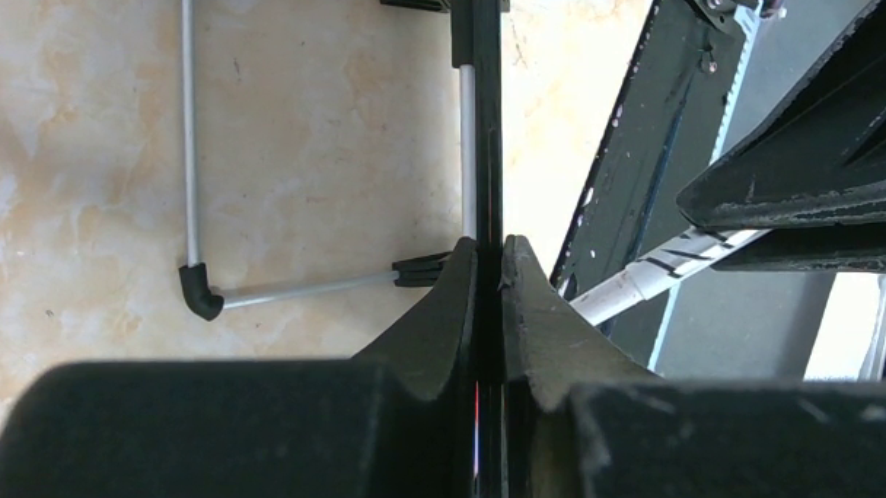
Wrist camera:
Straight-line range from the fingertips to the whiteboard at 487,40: 5.0 cm.
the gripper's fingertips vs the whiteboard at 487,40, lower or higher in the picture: Lower.
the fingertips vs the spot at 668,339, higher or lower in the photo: Higher.
